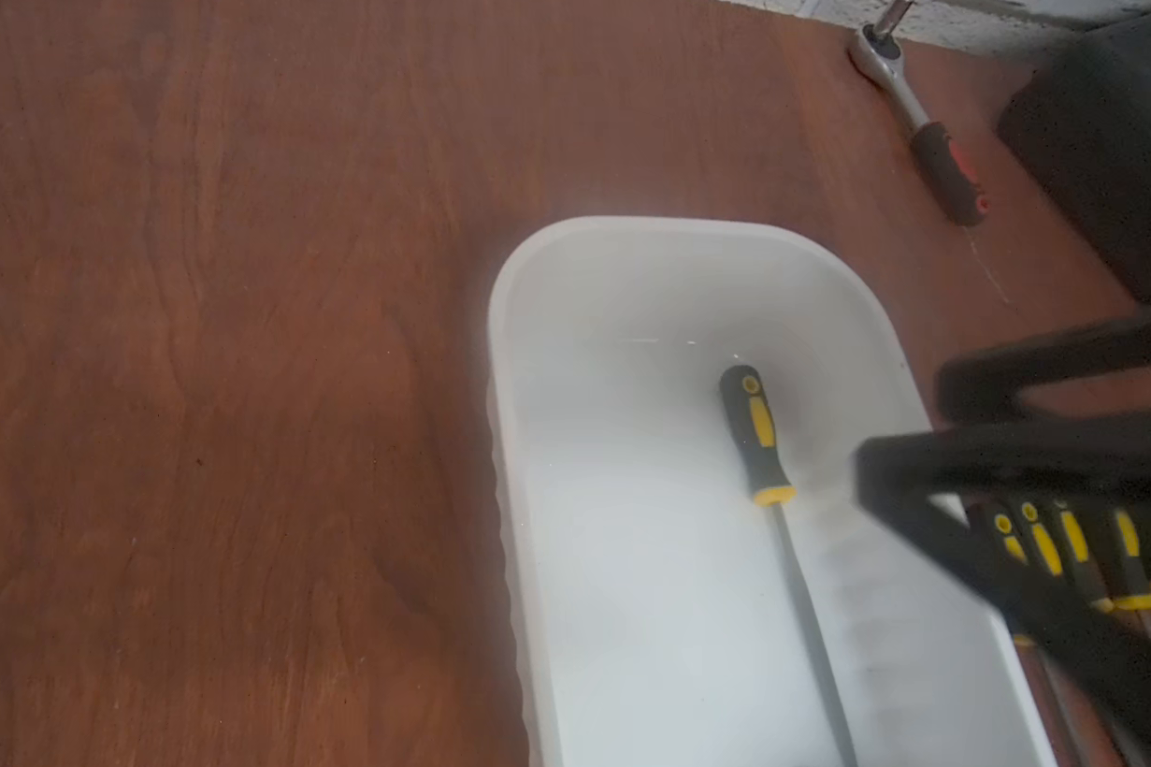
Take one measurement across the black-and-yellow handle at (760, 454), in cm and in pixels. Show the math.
Physical size: about 6.3 cm
Edges: (734, 366), (776, 504)
Size in pixels = sqrt((776 - 734)^2 + (504 - 366)^2) = 144 px
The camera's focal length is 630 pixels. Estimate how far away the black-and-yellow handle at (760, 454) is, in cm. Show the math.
Depth = focal length * physical size / size in pixels = 630 * 6.3 / 144 = 27.6 cm
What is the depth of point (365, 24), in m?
0.350
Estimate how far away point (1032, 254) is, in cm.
39.4
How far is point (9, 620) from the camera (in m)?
0.214
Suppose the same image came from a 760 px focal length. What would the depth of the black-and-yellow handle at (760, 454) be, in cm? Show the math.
Depth = focal length * physical size / size in pixels = 760 * 6.3 / 144 = 33.2 cm
